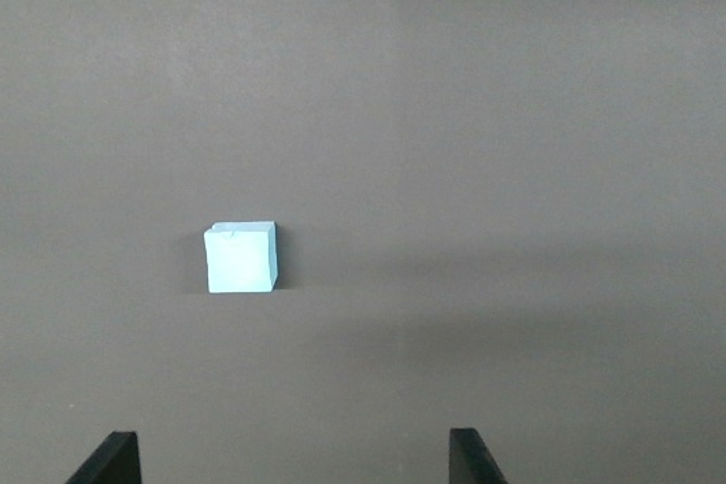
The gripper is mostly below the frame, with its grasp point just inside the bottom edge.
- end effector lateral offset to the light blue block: 2.9 in left
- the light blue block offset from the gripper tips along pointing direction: 13.6 in
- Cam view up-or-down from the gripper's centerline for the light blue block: up
